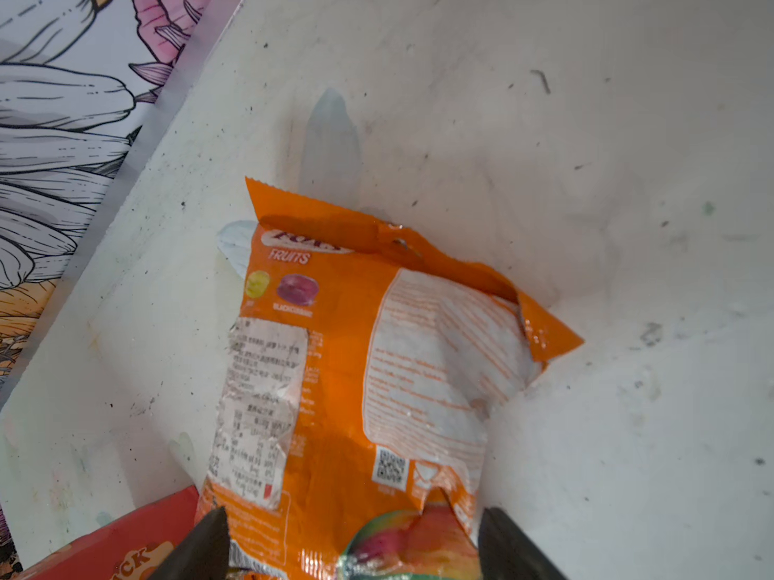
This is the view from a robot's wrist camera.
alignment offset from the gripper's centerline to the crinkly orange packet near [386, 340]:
right by 1.1cm / up by 3.5cm
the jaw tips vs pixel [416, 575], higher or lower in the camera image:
higher
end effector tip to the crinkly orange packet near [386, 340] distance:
5.0cm
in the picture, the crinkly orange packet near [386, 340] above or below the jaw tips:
above
